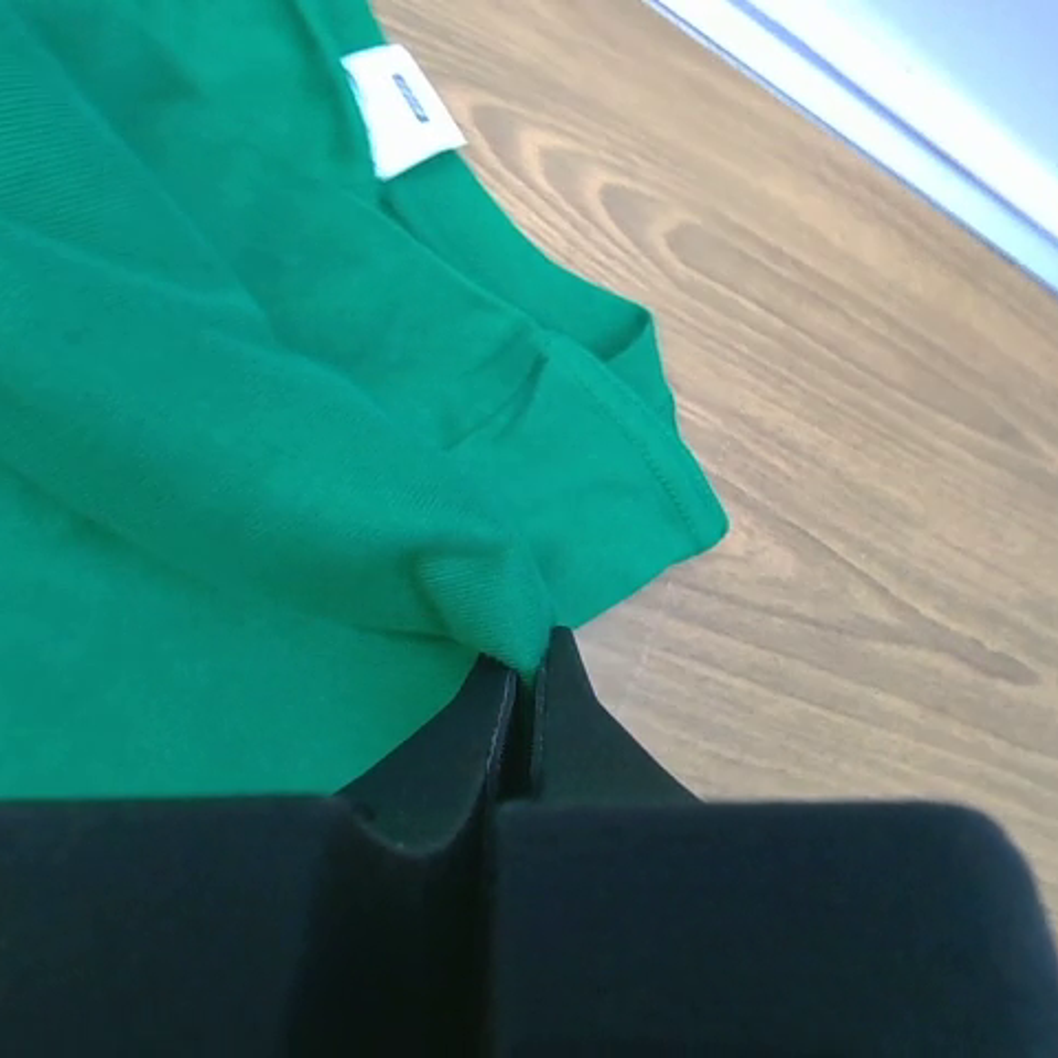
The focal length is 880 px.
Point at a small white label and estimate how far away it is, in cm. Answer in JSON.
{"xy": [408, 120], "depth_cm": 22.5}
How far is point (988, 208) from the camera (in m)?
0.310
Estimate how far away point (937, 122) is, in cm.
30.3
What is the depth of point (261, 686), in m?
0.201
